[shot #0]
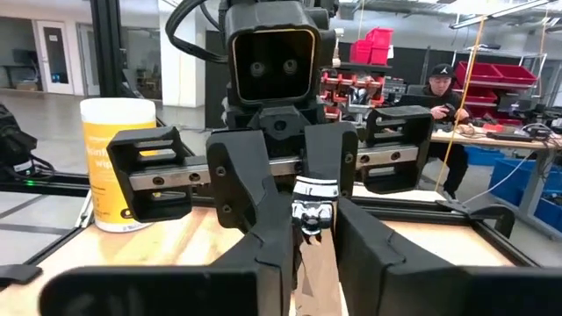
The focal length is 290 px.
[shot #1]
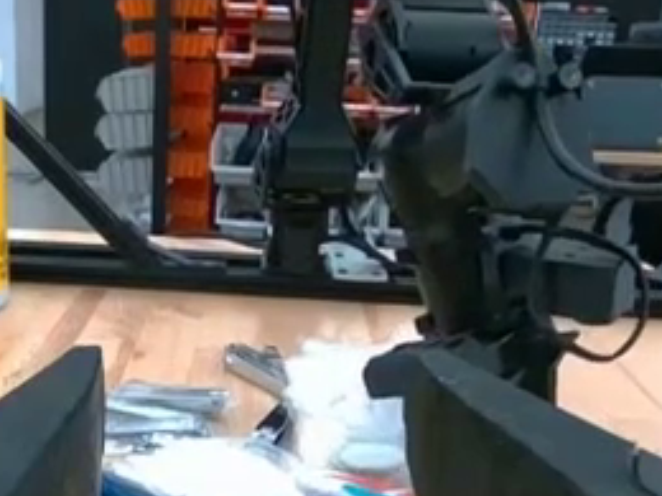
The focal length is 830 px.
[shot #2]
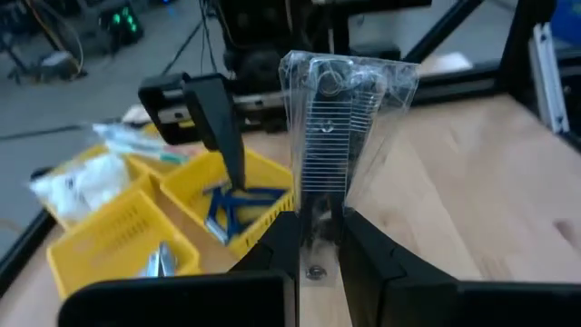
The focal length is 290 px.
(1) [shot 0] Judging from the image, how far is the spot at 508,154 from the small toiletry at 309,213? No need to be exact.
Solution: 13 feet
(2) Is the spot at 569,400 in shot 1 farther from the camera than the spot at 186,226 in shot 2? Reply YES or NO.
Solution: YES
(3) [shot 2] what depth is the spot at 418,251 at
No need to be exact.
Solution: 1 foot
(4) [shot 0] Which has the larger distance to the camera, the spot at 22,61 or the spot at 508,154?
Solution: The spot at 22,61
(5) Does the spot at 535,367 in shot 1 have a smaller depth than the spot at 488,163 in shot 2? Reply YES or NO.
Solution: NO
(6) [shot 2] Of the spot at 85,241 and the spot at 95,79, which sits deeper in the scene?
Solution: The spot at 95,79
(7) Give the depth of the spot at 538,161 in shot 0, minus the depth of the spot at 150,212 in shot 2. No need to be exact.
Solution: 7 feet
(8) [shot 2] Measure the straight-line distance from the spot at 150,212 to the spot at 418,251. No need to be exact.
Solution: 1 foot
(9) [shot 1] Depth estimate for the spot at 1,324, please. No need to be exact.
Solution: 2 feet
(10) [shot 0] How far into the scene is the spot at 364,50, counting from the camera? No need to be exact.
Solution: 7 feet
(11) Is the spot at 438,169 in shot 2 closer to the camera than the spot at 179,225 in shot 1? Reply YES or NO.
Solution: YES
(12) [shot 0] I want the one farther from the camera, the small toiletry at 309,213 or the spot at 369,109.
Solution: The spot at 369,109
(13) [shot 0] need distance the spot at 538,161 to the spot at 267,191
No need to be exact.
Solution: 10 feet
